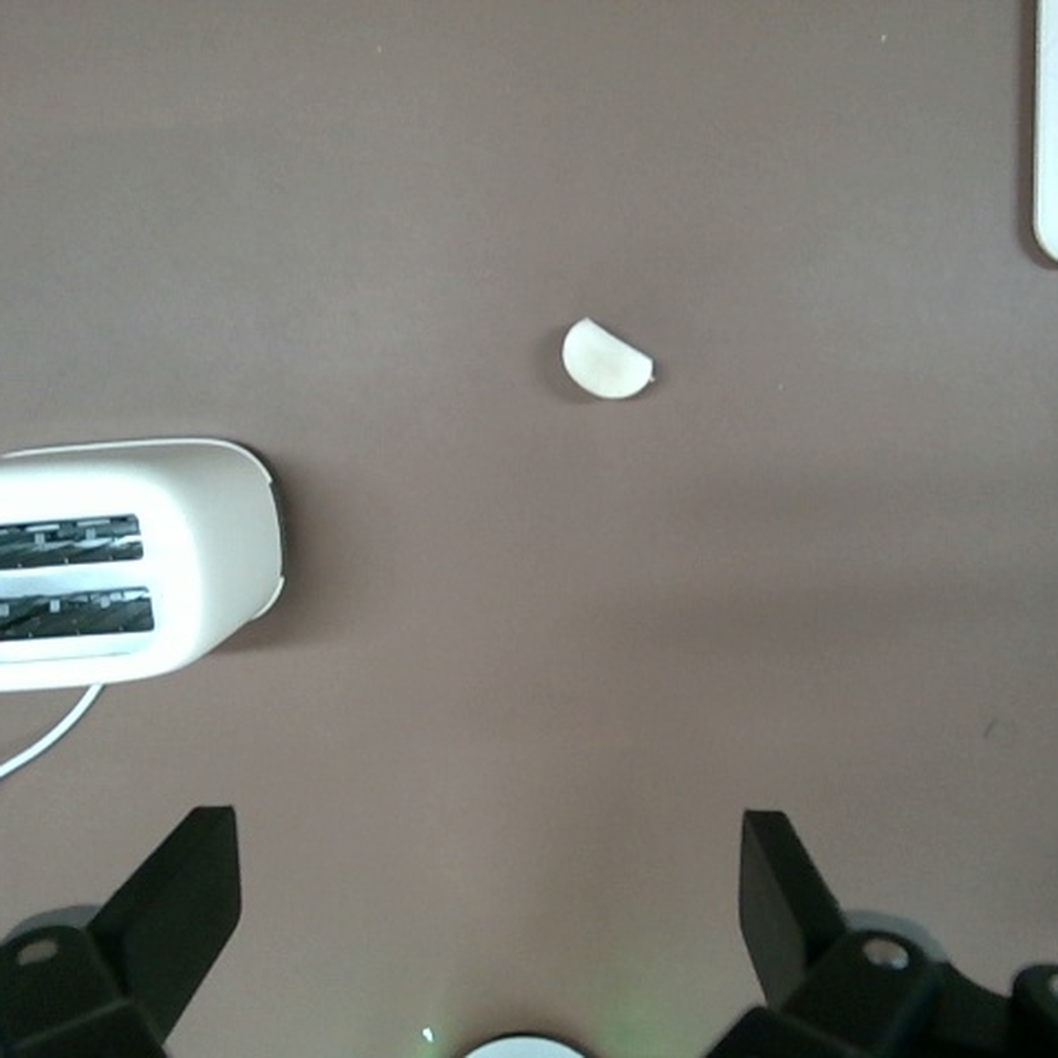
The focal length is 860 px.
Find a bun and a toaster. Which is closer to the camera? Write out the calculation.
Bun: at (607, 362), depth ≈ 59.2 cm
Toaster: at (54, 563), depth ≈ 48.1 cm
Compare the depths: 48.1 < 59.2
Closer to the camera: toaster
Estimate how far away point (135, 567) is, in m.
0.479
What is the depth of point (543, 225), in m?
0.599
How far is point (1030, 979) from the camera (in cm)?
10.0
